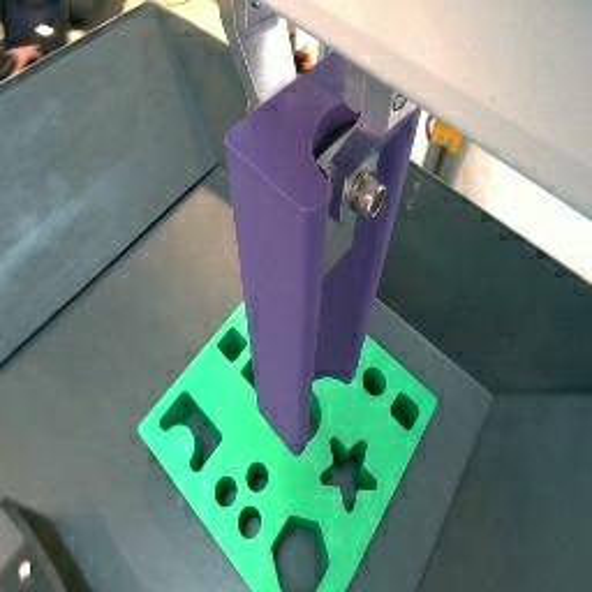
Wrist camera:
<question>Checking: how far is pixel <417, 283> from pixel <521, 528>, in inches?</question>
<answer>8.7</answer>
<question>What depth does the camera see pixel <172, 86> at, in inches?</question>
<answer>22.2</answer>
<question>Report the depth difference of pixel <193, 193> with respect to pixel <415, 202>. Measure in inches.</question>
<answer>6.5</answer>
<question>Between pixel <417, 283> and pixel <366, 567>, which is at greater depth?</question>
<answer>pixel <417, 283></answer>
